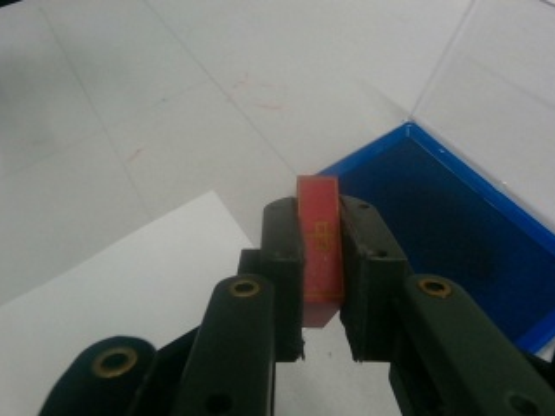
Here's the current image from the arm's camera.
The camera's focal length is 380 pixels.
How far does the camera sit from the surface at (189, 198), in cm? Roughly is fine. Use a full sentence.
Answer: Seen from the camera, the surface at (189, 198) lies at a depth of 24 centimetres.
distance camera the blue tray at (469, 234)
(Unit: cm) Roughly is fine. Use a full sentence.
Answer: The distance from the camera to the blue tray at (469, 234) is 19 centimetres.
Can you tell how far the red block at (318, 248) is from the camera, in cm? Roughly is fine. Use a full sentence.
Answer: From the viewpoint of this photo, the red block at (318, 248) is 9 centimetres away.
